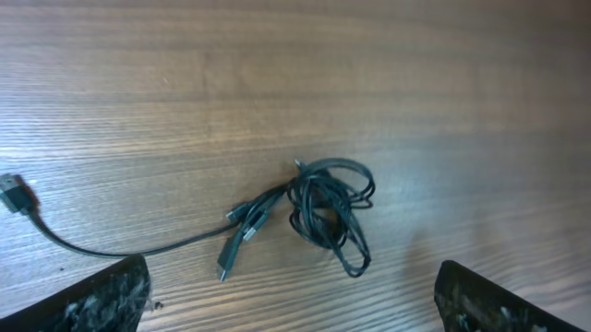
1. delta depth pixel (449, 175) vs pixel (232, 223)?
10.0 cm.
2. Please estimate how far pixel (449, 175) lies from pixel (88, 140).
40.1 cm.
3. How far off is pixel (106, 181) from pixel (416, 148)?
33.6 cm.
4. How far from the camera would you say pixel (106, 181) is?
25.6 cm.
5. So is pixel (416, 148) further from the camera than 19 cm, would you say?
Yes.
6. If you measured straight from pixel (451, 142) to pixel (229, 228) with a ruler, what would you get?
30.4 cm.
7. Looking at this photo, is pixel (451, 142) or pixel (88, 140) farther from where the picture was taken?
Pixel (451, 142).
